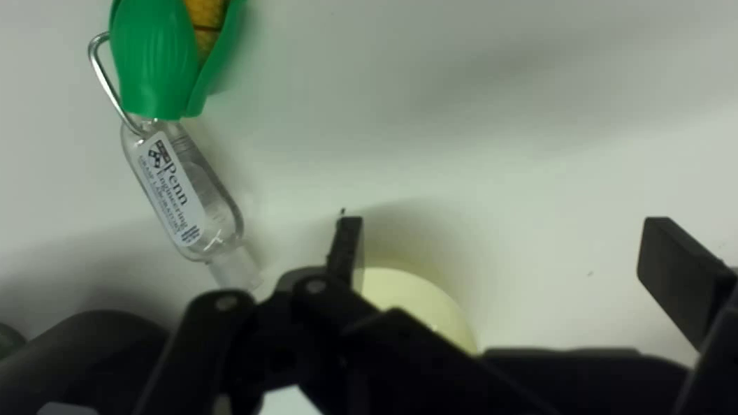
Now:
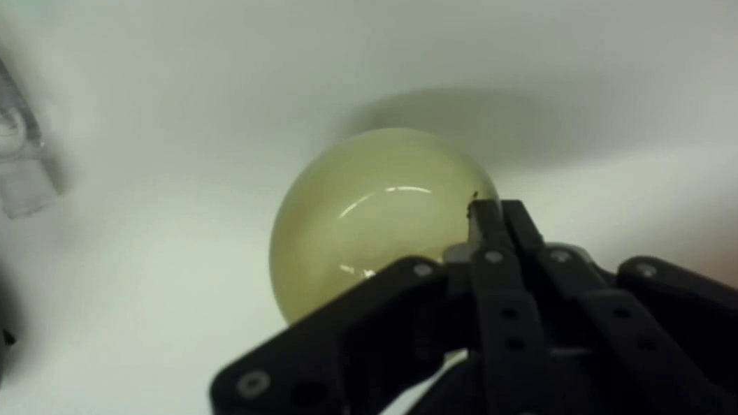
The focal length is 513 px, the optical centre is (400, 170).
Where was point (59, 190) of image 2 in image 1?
[260, 267]
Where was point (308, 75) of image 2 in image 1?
[487, 144]
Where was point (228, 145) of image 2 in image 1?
[413, 214]
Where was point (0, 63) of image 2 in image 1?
[207, 164]
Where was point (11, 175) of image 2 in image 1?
[227, 264]
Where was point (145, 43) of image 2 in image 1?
[333, 131]
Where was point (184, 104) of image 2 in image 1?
[371, 181]
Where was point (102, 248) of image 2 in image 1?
hidden
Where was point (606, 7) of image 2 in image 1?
out of view
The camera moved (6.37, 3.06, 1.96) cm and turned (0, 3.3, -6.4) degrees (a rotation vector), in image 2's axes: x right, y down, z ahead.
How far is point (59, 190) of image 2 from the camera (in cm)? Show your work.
Same point in image 1: (260, 267)
Lens distortion: small
Corrected for the turn = (260, 267) rotated by (0, -3.3, 6.4) degrees = (218, 251)
Parallax in x = 218 − 59 = 159 px
Pixels from centre = 218 − 400 = -182 px
Depth = (focal length × move right − pixels from centre × move ahead) / parallax = (513 × 6.37 − (-182) × 1.96) / 159 = (3267.81 − (-356.72)) / 159 = 3624.53 / 159 = 22.8 cm
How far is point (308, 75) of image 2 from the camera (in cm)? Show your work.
Same point in image 1: (487, 144)
Lens distortion: small
Corrected for the turn = (487, 144) rotated by (0, -3.3, 6.4) degrees = (459, 152)
Parallax in x = 459 − 308 = 151 px
Pixels from centre = 459 − 400 = 59 px
Depth = (focal length × move right − pixels from centre × move ahead) / parallax = (513 × 6.37 − 59 × 1.96) / 151 = (3267.81 − 115.64) / 151 = 3152.17 / 151 = 20.9 cm
